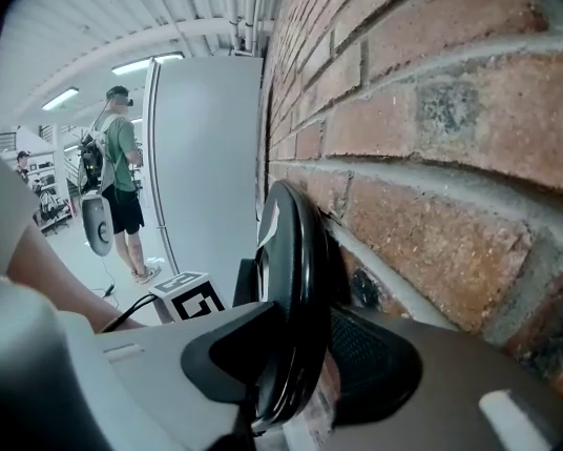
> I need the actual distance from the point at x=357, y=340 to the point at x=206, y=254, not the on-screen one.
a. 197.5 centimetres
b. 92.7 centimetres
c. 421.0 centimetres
b. 92.7 centimetres
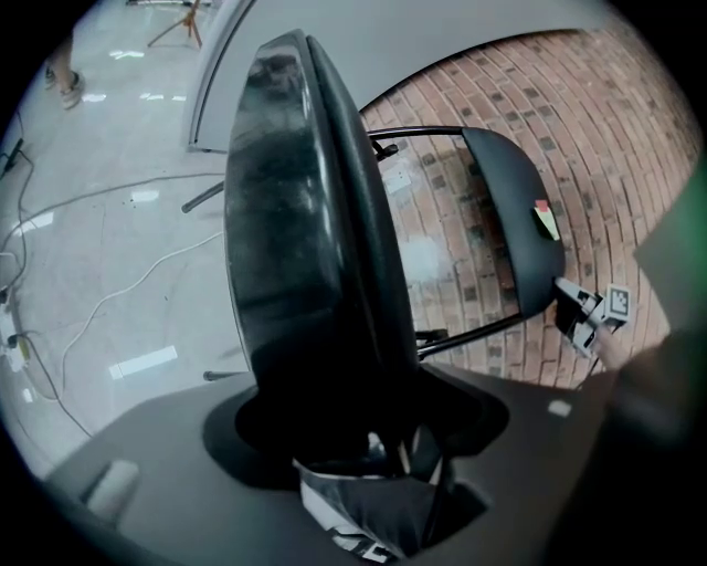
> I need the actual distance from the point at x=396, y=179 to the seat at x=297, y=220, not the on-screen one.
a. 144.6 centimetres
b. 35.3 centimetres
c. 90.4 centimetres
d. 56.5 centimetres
d. 56.5 centimetres
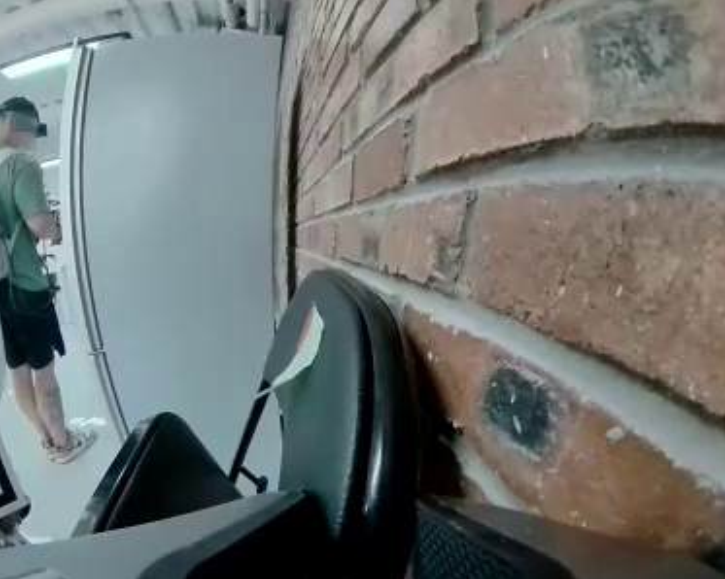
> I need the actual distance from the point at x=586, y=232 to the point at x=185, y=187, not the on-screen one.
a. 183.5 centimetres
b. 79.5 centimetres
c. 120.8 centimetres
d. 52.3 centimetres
b. 79.5 centimetres
